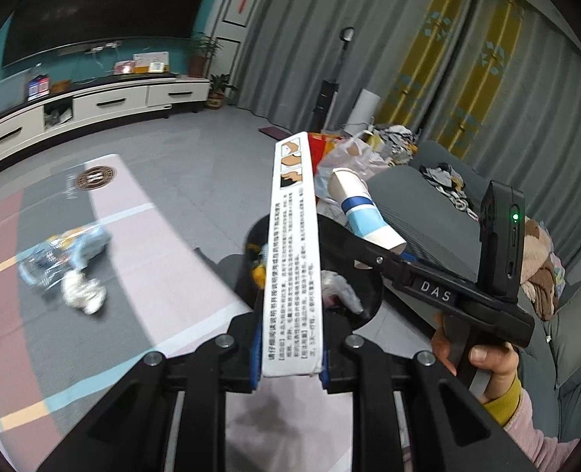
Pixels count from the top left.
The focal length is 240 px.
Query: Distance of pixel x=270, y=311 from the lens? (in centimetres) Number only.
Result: 9.2
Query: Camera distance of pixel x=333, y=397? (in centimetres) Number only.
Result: 20.3
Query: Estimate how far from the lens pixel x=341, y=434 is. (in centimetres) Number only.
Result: 17.3
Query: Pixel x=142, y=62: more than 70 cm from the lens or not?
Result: yes
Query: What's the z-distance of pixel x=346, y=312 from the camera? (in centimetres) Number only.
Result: 37.4
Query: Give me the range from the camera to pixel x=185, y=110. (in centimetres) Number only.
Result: 181.2
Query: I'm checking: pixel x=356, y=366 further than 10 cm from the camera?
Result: no
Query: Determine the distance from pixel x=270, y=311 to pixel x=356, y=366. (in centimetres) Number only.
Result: 4.0
